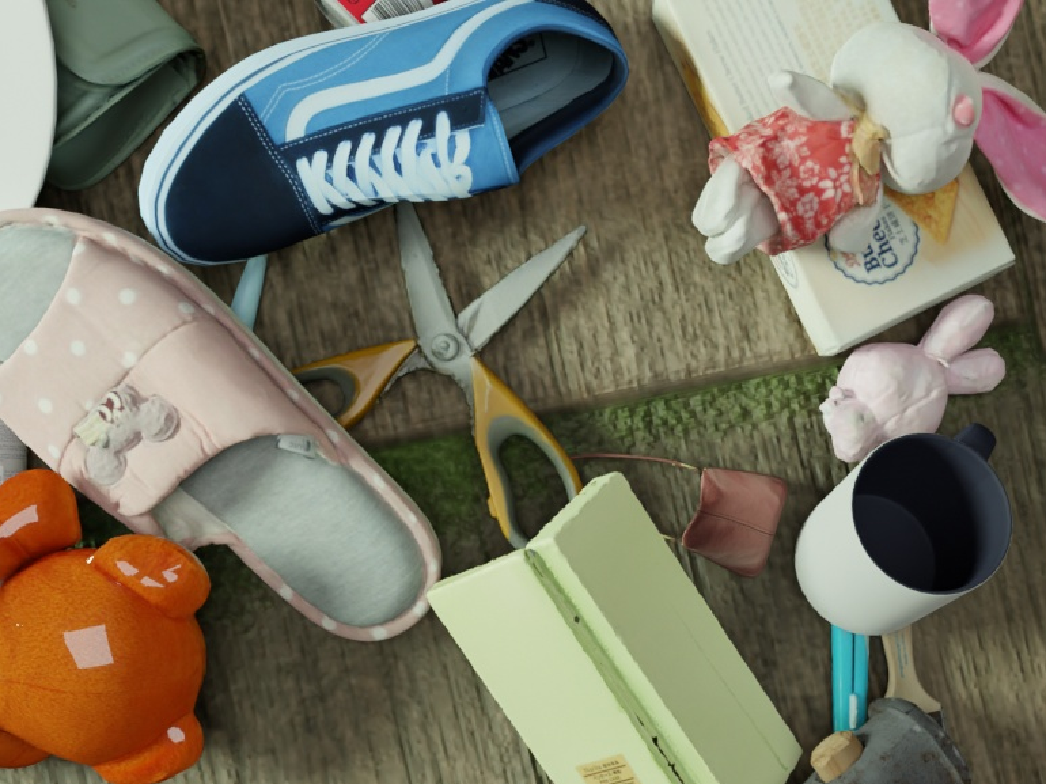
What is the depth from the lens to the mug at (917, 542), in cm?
62.1
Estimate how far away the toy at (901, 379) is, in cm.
65.1
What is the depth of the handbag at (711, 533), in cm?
65.2
